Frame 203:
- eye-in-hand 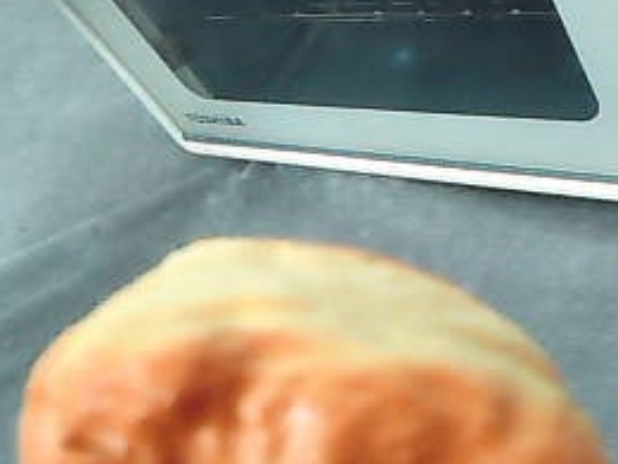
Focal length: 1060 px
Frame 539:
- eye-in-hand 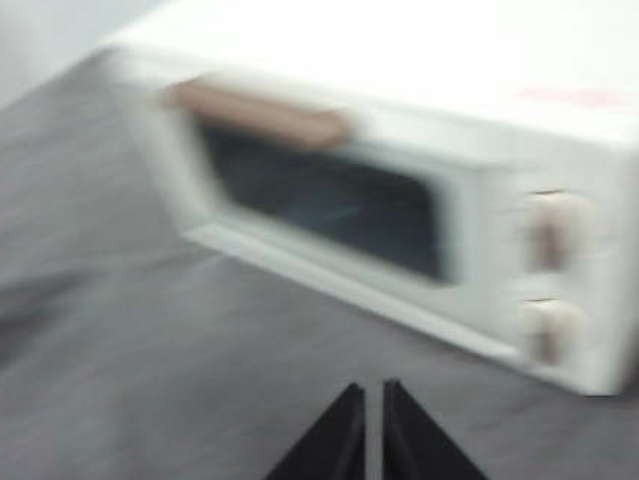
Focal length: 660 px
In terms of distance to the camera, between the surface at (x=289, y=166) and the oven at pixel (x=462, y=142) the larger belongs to the surface at (x=289, y=166).
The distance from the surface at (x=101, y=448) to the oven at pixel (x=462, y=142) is 13 inches.
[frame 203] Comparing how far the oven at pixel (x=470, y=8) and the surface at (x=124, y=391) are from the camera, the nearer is the surface at (x=124, y=391).
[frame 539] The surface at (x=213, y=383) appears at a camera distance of 19 inches.
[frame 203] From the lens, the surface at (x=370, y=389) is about 3 inches away.
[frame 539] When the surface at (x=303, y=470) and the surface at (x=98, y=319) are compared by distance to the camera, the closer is the surface at (x=303, y=470).
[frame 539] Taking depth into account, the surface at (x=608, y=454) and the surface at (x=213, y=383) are 10 inches apart.
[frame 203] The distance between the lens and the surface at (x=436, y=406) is 3 inches.
